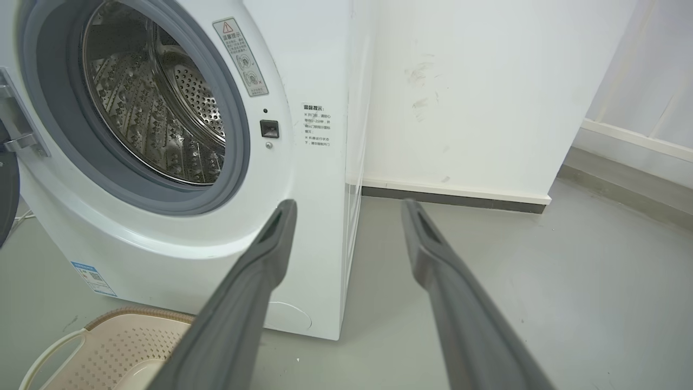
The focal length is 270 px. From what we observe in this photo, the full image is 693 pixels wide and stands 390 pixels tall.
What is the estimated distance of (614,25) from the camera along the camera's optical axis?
2.092 feet

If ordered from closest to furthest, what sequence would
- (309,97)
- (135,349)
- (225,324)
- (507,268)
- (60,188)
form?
(225,324)
(309,97)
(60,188)
(135,349)
(507,268)

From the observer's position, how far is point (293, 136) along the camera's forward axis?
12.59 inches

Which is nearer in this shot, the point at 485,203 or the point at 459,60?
the point at 459,60

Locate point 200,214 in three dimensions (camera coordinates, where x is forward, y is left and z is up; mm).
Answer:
(440, 239, -38)

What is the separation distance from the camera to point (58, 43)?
0.35m

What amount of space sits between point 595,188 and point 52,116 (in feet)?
5.58

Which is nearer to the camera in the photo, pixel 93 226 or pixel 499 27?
pixel 93 226

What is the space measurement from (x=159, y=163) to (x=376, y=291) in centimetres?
63.3

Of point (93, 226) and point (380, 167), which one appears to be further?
point (380, 167)

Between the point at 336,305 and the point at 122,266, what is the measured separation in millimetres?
442

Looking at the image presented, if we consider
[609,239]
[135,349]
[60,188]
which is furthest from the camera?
[609,239]

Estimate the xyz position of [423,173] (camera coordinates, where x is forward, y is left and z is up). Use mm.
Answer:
(968, -287, 66)

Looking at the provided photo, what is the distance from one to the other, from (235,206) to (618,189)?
144.3cm

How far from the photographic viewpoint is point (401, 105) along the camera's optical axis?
84.7 cm

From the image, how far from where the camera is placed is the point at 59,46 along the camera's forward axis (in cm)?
35.9

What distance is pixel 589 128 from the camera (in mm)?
1211

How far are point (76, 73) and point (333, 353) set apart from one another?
0.69 meters

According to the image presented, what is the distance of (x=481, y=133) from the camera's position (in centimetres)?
85.2

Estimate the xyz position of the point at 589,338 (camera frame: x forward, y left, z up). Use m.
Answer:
(0.588, -0.572, -0.342)

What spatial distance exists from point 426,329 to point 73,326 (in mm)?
816

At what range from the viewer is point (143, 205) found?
0.45 m

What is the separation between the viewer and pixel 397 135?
2.972 ft
